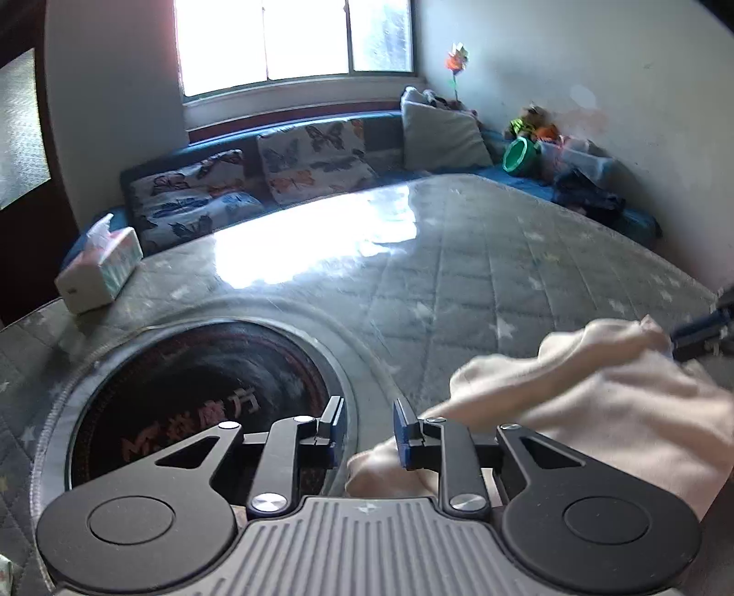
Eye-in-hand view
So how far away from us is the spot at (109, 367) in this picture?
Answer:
26.1 cm.
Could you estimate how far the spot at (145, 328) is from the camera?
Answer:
30.5 cm.
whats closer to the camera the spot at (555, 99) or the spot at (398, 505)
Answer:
The spot at (398, 505).
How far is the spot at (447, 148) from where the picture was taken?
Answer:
194.9 cm.
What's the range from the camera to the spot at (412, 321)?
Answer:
28.7 cm.
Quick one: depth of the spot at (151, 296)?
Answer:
35.1 cm.
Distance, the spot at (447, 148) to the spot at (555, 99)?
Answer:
84.3 cm.
